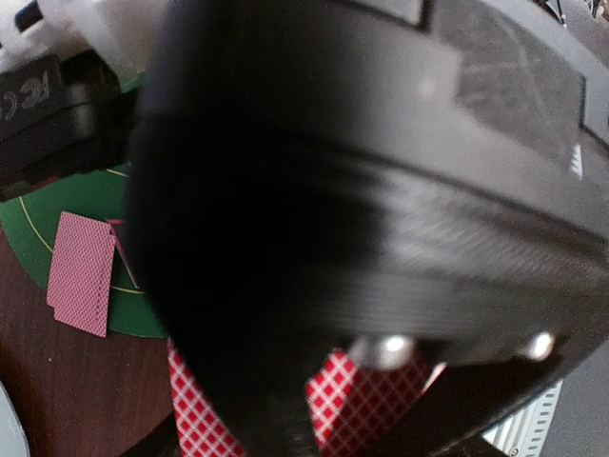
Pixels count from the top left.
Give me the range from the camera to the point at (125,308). 23.4cm
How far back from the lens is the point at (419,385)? 6.1cm
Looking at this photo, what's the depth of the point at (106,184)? 24.5cm
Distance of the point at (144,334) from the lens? 23.3cm
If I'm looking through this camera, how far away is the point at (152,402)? 22.7cm
